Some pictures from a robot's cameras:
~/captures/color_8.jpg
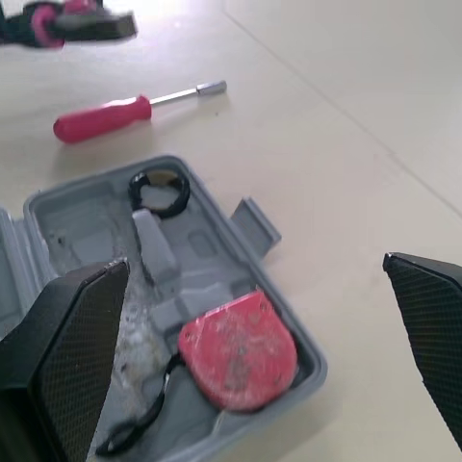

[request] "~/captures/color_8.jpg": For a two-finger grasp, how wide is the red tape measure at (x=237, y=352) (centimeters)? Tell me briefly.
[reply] My estimate is 6cm.
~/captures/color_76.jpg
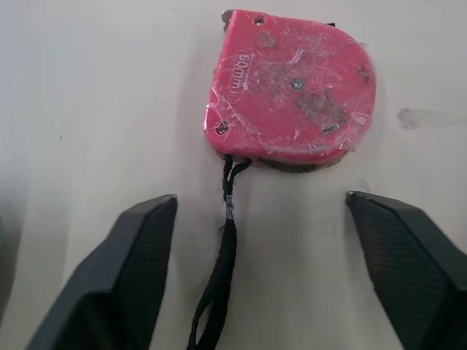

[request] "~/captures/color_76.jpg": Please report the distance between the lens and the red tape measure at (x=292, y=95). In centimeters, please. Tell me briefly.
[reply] Roughly 10cm from the viewpoint.
